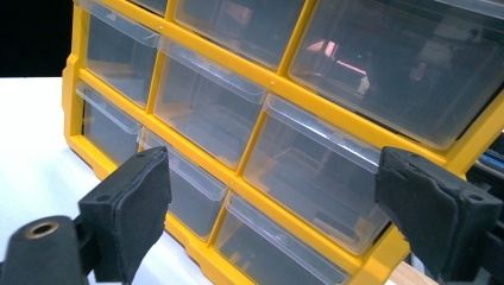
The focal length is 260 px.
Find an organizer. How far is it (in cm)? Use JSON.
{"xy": [408, 68], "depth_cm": 15.2}
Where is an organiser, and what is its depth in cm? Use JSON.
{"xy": [208, 102], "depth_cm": 23.0}
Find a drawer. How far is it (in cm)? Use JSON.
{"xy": [312, 165], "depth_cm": 19.3}
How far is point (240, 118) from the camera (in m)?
0.22
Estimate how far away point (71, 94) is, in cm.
31.8
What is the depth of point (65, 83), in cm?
31.9
